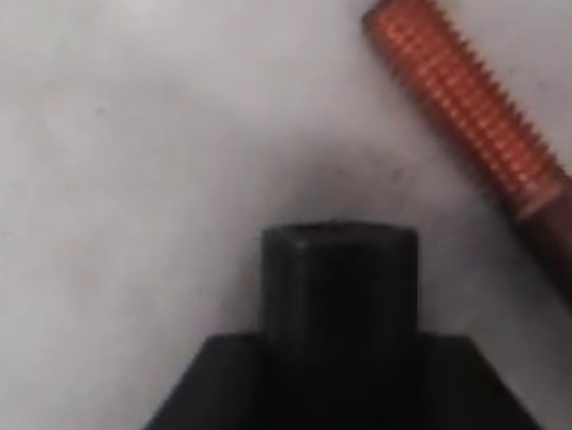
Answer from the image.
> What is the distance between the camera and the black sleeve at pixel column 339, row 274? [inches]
4.1 in
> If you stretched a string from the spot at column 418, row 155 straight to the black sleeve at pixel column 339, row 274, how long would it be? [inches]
1.0 in
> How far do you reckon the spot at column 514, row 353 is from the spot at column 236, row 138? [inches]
1.7 in
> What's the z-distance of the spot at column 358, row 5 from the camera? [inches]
4.7 in
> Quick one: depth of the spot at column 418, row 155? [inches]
4.8 in
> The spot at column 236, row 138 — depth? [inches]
4.8 in
